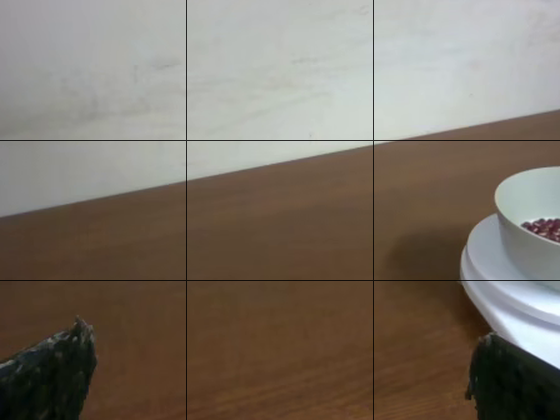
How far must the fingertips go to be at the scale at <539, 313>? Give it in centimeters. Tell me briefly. I'd put it at 24.4 cm.
